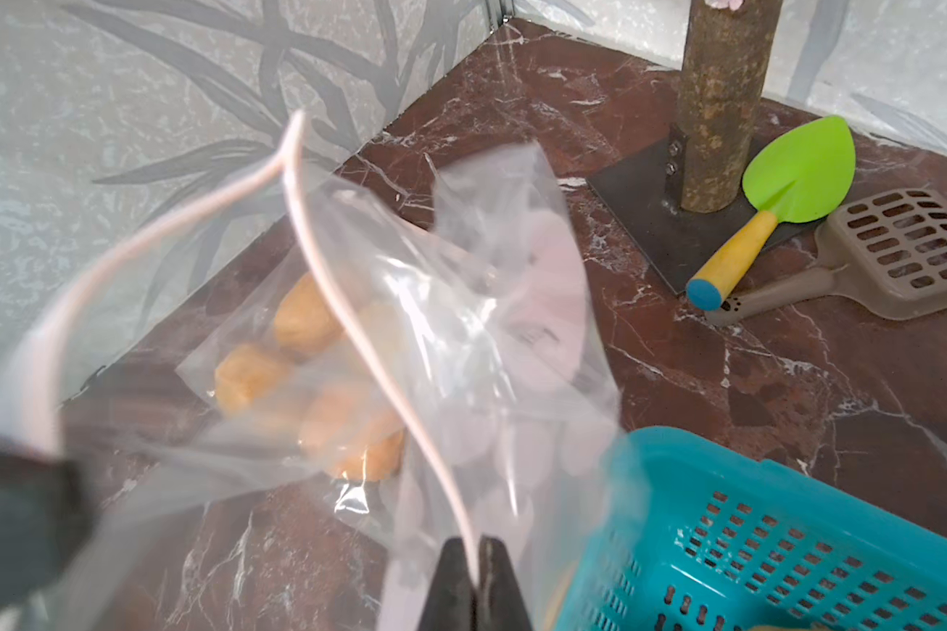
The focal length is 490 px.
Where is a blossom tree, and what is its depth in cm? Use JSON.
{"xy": [734, 67], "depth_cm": 30.7}
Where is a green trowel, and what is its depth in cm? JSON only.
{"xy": [800, 173], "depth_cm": 40.1}
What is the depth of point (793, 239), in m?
0.385
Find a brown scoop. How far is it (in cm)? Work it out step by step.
Pixel: (919, 252)
Edge pixels: (840, 207), (871, 311)
Span in the image = sqrt((871 - 840)^2 + (311 - 207)^2) = 109 px
Actual span ≈ 7.4 cm
Depth = focal length * actual span / span in the image = 490 * 7.4 / 109 = 33.3 cm
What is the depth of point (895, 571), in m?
0.195
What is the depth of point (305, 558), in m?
0.346
